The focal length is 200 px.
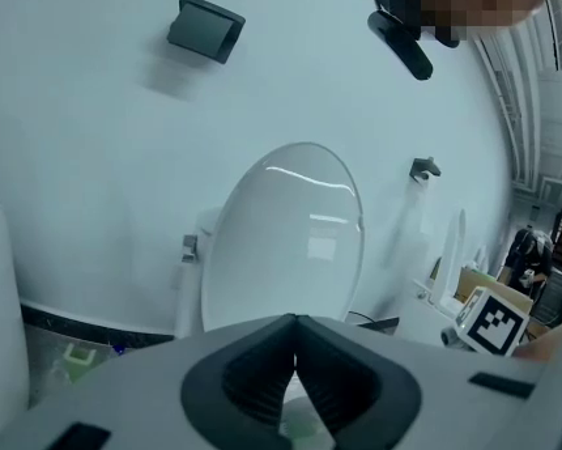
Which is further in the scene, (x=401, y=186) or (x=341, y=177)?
(x=401, y=186)

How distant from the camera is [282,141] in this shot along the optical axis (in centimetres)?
59.5

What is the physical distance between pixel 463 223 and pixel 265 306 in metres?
1.287

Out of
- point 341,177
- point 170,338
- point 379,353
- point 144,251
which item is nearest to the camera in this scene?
point 379,353

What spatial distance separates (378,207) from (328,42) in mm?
718

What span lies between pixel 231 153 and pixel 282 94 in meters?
0.246

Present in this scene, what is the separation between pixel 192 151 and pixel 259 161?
289 millimetres

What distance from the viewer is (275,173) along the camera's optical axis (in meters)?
0.343

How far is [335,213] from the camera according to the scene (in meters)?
0.417

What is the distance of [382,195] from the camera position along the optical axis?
853 millimetres

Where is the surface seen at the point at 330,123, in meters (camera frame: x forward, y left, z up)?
(0.637, -0.171, 0.359)

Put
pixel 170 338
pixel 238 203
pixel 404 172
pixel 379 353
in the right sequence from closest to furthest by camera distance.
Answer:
pixel 379 353, pixel 238 203, pixel 170 338, pixel 404 172

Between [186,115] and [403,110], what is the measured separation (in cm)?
91.5

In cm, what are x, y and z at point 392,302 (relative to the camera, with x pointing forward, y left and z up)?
(122.9, -78.7, -55.8)

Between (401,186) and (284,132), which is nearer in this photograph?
(284,132)

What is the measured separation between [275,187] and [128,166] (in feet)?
1.391

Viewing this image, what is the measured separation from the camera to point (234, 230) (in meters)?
0.322

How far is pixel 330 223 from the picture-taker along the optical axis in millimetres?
414

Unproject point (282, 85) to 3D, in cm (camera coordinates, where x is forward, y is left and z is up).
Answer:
(53.7, -0.2, 43.4)

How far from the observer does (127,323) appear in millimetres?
563

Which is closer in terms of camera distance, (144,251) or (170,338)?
(144,251)

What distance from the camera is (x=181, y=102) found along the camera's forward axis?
45.2 centimetres

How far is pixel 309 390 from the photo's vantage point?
0.288 feet
